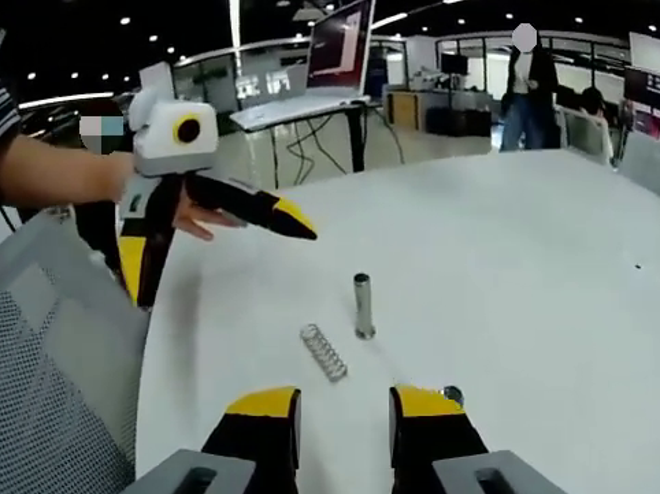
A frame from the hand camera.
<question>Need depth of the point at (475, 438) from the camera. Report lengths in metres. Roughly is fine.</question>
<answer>roughly 0.06 metres</answer>
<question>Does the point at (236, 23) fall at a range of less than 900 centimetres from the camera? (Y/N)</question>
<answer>Y</answer>
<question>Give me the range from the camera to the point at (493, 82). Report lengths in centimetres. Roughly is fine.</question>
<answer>roughly 404 centimetres</answer>
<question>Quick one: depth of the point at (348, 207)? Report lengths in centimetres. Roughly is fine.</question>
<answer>roughly 45 centimetres</answer>
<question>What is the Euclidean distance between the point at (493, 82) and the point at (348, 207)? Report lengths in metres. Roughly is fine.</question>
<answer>roughly 5.50 metres</answer>
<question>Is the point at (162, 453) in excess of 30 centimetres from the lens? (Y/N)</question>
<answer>N</answer>
